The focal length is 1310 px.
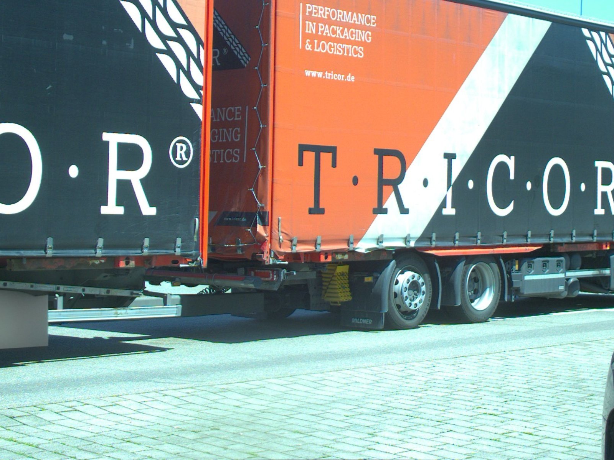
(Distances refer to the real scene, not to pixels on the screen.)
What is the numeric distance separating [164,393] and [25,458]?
212 cm

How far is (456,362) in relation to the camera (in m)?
11.0

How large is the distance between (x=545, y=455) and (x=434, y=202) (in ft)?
25.9

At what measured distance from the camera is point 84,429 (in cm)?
775

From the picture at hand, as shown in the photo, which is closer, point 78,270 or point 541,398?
point 541,398

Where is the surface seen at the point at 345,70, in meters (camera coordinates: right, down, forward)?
(0.41, -1.69, 13.98)

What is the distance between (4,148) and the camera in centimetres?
1095

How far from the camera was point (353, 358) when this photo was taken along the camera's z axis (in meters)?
12.4

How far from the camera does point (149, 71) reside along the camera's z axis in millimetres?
11938

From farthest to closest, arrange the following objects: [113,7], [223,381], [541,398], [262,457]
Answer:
[113,7], [223,381], [541,398], [262,457]

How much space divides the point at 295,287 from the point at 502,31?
4081 mm

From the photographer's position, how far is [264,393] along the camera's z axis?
918 centimetres

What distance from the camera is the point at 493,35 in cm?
1591

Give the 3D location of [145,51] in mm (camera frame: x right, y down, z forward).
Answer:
(-1472, -1622, 12019)

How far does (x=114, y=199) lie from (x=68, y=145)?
66 cm

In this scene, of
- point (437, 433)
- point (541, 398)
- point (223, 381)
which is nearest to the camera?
point (437, 433)

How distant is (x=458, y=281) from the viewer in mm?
15600

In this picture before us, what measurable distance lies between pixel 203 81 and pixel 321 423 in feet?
19.7

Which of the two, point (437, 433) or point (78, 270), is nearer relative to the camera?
point (437, 433)

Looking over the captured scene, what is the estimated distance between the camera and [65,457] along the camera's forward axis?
7.01m

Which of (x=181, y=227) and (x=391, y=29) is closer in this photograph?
(x=181, y=227)

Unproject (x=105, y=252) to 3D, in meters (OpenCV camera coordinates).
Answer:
(-1.79, 0.20, 11.69)

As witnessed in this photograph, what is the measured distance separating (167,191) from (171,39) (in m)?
1.40
